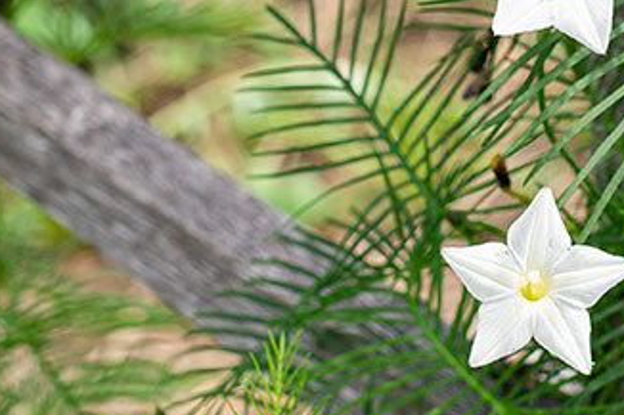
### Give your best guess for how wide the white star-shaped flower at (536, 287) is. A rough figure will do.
2 cm

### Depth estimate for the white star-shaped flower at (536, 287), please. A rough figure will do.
29 cm

